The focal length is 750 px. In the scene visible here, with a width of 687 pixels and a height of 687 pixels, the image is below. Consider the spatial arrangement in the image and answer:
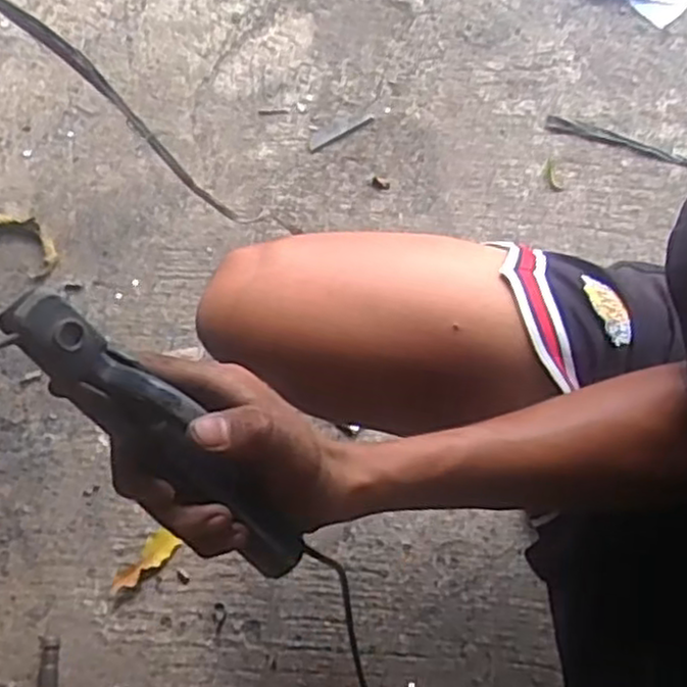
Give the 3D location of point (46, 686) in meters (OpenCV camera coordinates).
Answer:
(-0.310, 0.356, 0.804)

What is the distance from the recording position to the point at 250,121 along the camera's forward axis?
0.943m

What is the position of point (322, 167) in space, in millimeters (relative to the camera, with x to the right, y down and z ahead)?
(-27, -219, 917)

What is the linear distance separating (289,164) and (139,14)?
31.8 cm

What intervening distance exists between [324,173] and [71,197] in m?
0.323

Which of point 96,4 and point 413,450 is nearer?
point 413,450

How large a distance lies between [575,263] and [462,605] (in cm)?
41.2

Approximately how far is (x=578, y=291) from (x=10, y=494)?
67.1 cm

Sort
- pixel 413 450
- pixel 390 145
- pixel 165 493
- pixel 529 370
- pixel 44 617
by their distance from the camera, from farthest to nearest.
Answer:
pixel 390 145
pixel 44 617
pixel 529 370
pixel 413 450
pixel 165 493

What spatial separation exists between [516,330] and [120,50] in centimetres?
75.0

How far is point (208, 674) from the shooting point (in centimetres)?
79.7

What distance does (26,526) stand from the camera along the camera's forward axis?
849 mm

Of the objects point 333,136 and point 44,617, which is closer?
point 44,617

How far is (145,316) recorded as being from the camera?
895 mm

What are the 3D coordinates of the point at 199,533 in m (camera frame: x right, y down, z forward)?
(-0.069, 0.090, 0.365)

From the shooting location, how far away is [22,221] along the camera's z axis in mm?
924

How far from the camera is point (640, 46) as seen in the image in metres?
0.890

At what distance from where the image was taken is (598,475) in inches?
16.45

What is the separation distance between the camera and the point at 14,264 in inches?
36.12

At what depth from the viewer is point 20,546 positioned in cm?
84.6

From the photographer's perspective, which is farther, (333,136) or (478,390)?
(333,136)

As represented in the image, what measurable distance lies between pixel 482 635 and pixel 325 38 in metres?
0.737

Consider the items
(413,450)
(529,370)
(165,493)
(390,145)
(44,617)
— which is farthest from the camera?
(390,145)
